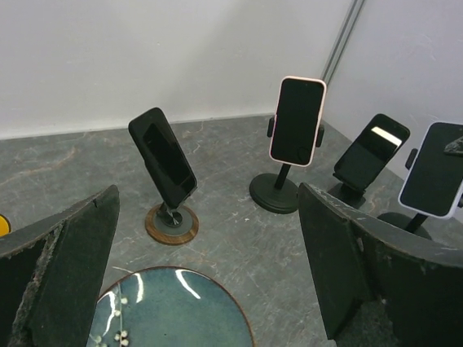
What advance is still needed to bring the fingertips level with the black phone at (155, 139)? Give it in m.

0.243 m.

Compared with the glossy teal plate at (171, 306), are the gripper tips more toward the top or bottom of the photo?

Top.

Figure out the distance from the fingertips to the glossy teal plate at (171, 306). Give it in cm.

34.4 cm.

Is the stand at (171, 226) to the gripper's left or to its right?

Left.

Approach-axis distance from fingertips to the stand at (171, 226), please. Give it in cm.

16.9 cm.

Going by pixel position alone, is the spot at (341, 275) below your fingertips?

Yes.

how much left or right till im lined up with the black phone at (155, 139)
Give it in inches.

3.3 in to the left.

